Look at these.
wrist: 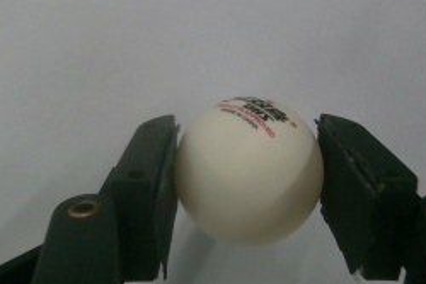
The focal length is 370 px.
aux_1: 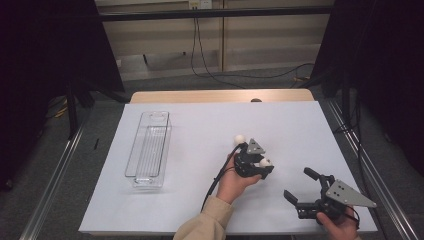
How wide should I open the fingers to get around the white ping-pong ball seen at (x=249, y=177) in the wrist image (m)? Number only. 0.032
